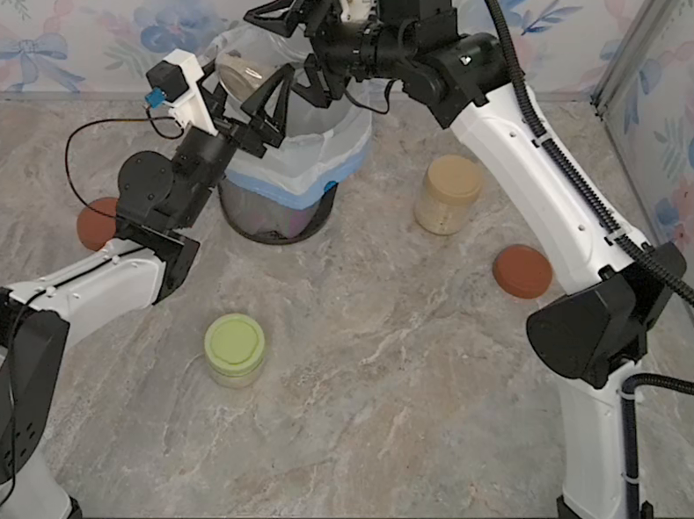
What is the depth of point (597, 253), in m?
0.520
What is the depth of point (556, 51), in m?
1.194
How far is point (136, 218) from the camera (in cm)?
62.2
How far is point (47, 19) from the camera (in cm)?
113.8
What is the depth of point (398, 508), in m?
0.799
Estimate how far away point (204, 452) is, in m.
0.840
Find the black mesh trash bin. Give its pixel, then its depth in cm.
(260, 219), 98.0 cm
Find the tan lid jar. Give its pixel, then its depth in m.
(447, 195), 0.960 m
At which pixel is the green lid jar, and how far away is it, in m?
(235, 346), 0.858 m
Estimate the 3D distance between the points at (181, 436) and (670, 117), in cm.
92.2
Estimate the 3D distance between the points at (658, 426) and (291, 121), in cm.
64.6
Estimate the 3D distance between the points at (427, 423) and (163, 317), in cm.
39.2
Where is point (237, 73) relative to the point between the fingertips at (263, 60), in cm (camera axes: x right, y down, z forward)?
-2.8, 2.0, -3.4
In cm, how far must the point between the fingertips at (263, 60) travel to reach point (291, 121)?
8.1
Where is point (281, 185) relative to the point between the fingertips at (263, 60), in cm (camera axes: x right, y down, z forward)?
2.4, 14.4, 10.6
